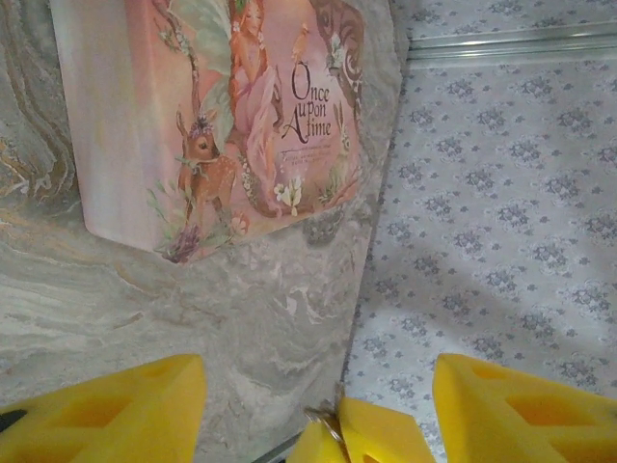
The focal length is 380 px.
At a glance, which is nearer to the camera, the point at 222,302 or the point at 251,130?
the point at 251,130

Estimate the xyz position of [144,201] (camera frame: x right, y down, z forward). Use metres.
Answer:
(-0.092, -0.017, 0.204)

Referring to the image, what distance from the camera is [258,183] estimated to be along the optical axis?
0.264 metres

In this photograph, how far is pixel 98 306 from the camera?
26.5cm

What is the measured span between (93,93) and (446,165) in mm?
642

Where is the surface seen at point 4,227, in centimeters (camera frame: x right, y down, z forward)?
(-17.3, -0.3, 20.9)

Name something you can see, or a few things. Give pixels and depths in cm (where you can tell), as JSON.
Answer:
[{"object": "key", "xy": [328, 422]}, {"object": "pink box", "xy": [231, 115], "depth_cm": 22.8}]

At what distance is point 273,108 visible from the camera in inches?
10.34

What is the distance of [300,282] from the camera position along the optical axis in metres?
0.505

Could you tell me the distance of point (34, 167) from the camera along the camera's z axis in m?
0.217

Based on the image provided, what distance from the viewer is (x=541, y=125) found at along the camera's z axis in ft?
2.150

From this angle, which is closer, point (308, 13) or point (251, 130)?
point (251, 130)

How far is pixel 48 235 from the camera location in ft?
0.754

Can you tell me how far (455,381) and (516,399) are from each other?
0.013 m

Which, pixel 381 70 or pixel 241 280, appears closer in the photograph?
pixel 241 280

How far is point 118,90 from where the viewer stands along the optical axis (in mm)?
195

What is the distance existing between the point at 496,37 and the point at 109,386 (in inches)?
31.68

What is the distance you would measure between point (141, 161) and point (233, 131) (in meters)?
0.059
